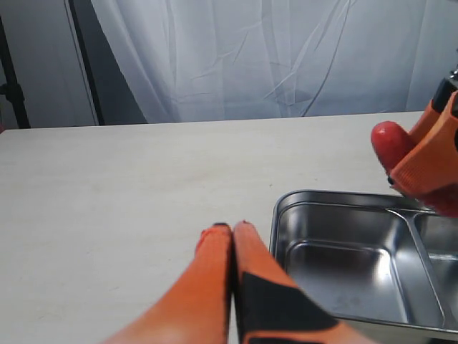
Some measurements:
Input: What's the distance from my viewpoint to the steel lunch box @ (343, 264) in m? Reply in plain English.
Output: The picture puts the steel lunch box @ (343, 264) at a depth of 0.371 m.
Input: how much do i slide the jaws over and up or down so they're lined up on the steel lunch box @ (343, 264)
(Unit: m) Reply in plain English.
Output: The lateral and vertical move bringing the gripper in line with the steel lunch box @ (343, 264) is 0.120 m right and 0.165 m down.
